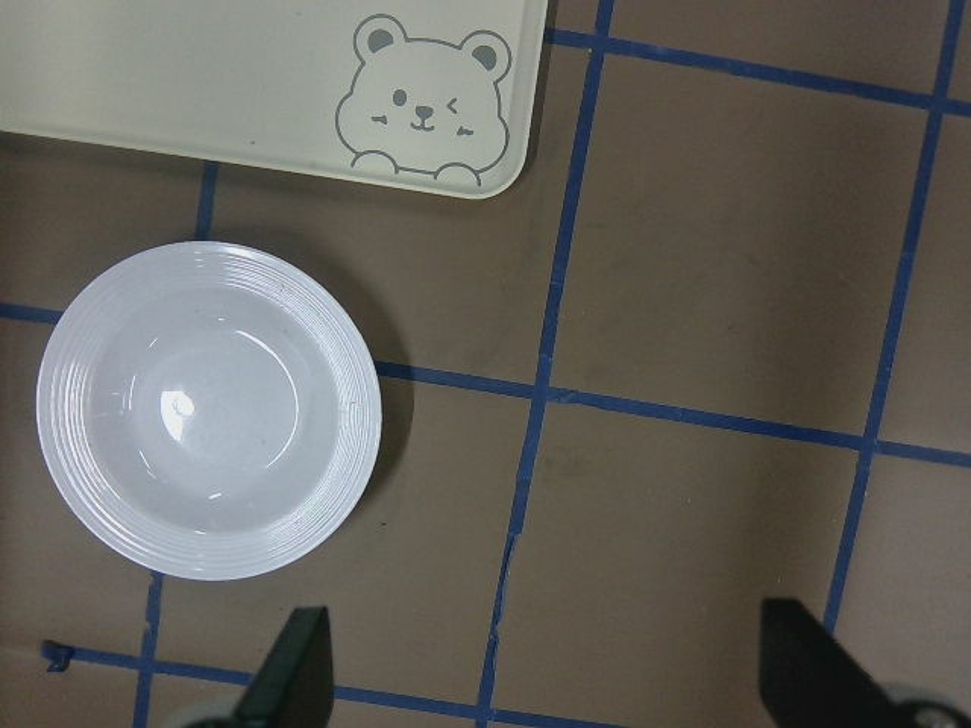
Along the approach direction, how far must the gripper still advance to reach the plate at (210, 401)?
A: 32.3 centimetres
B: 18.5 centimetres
A: 32.3 centimetres
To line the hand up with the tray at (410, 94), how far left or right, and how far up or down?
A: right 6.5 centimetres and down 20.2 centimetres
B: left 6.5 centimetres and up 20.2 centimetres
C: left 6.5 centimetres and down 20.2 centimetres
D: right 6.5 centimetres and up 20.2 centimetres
B: left 6.5 centimetres and up 20.2 centimetres
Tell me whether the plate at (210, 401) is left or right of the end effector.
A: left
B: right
A: left
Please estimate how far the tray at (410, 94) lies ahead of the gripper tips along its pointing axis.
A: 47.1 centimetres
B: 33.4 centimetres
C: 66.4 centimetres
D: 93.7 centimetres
B: 33.4 centimetres
